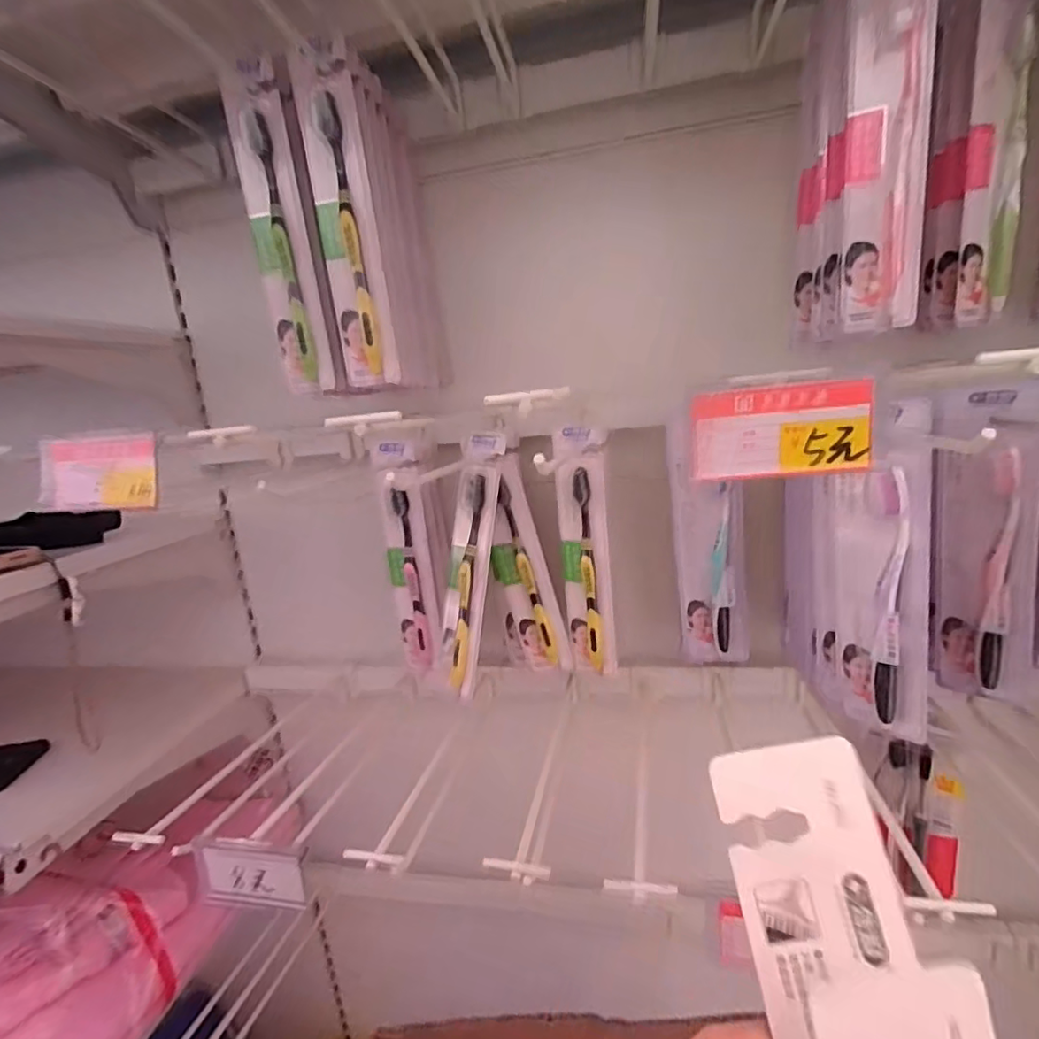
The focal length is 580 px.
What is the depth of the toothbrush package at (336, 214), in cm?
41.9
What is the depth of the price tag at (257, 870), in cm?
37.6
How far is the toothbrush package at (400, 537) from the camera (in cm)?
53.8
